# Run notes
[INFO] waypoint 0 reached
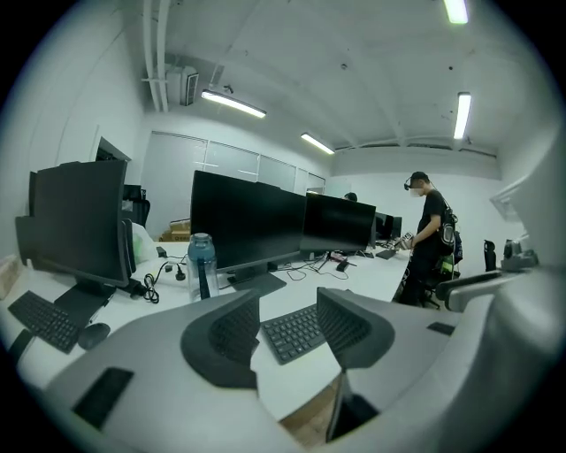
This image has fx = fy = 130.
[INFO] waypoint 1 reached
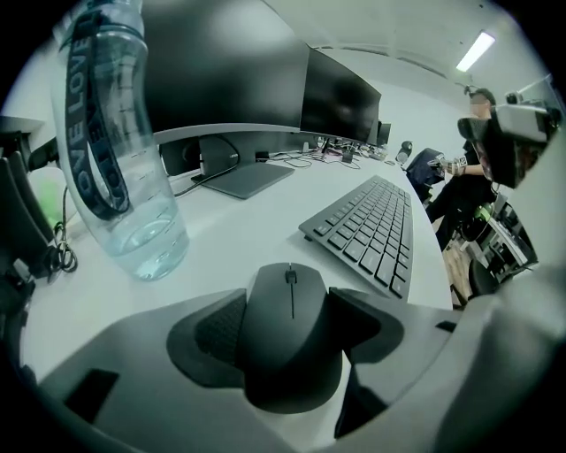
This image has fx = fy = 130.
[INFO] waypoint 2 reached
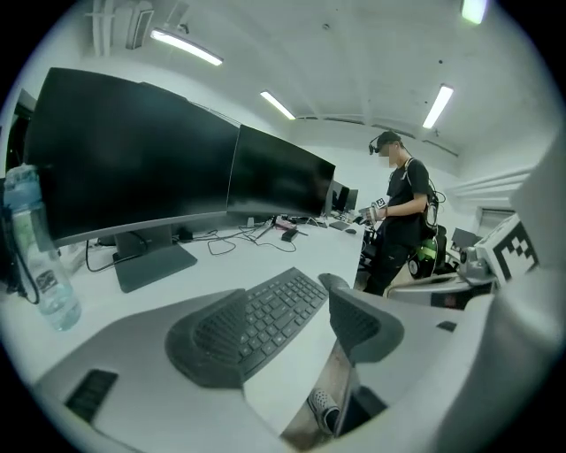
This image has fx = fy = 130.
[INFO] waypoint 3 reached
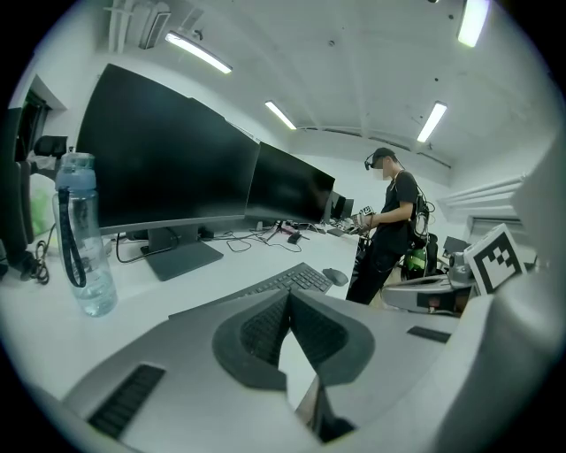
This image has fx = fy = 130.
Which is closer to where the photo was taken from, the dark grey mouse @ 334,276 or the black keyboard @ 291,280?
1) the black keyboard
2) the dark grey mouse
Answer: 1
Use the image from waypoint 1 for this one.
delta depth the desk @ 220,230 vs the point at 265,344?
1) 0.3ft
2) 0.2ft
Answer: 1
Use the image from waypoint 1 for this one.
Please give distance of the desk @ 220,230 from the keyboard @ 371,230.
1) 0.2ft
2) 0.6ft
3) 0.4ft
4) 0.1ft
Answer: 2
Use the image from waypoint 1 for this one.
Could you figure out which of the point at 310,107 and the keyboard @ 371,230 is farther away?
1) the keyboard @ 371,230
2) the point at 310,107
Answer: 2
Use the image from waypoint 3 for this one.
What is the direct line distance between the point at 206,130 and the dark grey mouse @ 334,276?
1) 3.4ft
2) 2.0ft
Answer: 2
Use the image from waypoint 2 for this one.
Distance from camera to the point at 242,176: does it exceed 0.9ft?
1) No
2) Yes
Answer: 2
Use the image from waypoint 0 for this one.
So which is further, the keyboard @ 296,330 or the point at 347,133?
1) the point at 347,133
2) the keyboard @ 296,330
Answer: 1
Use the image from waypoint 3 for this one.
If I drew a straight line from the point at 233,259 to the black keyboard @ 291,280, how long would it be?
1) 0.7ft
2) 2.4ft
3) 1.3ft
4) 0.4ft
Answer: 1
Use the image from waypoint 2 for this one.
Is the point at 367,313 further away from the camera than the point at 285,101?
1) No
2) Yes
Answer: 1
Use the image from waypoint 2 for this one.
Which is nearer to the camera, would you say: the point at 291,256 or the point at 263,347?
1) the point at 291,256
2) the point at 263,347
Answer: 2
